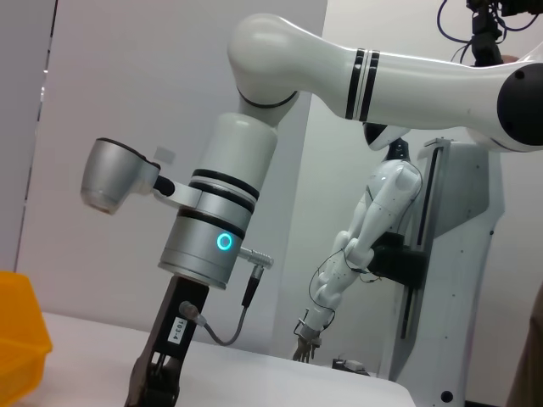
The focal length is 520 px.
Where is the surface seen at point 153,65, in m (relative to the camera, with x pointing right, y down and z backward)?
(-0.166, -0.207, -0.767)

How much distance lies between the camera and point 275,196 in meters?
0.77

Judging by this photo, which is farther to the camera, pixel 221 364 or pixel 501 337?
pixel 501 337

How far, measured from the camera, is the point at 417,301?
1.98 metres

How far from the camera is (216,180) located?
487mm

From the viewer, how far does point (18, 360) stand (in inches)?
17.13

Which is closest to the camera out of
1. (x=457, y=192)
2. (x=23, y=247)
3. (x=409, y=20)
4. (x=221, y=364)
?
(x=221, y=364)

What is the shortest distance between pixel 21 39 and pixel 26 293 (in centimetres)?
40.6

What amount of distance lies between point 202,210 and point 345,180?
198.1 cm

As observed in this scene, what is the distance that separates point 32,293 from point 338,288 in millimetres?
1473

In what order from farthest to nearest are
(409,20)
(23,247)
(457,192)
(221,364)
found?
(409,20) > (457,192) > (23,247) > (221,364)

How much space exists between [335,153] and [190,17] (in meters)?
1.70

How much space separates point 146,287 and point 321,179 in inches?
67.17

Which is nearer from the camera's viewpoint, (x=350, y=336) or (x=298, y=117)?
(x=298, y=117)

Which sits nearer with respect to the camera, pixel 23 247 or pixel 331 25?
pixel 23 247

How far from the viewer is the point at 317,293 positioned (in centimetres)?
190.5

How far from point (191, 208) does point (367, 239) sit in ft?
4.65

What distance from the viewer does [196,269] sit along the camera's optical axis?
0.46m

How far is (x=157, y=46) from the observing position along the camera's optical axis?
766 mm

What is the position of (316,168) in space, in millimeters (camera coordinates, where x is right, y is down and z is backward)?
(233, -176, -2408)

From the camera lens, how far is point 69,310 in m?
0.78

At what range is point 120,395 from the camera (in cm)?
54.2

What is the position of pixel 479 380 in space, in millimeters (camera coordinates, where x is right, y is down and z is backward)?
(1056, 864, -2582)
